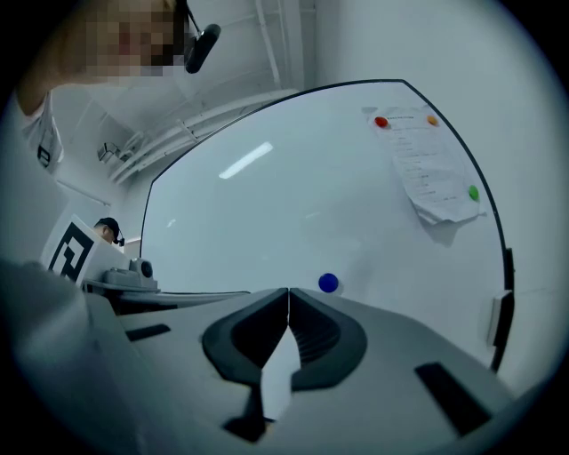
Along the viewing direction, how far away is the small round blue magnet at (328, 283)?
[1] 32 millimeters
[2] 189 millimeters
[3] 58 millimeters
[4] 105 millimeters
2

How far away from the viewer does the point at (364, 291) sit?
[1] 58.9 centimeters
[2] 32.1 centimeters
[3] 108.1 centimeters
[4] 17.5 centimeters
4

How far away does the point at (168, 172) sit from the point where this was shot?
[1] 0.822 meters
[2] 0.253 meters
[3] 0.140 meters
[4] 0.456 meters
4

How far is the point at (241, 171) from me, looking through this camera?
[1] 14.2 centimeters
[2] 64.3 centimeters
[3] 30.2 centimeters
3

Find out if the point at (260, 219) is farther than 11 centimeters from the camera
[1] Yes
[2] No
1

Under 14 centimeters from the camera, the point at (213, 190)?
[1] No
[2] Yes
1

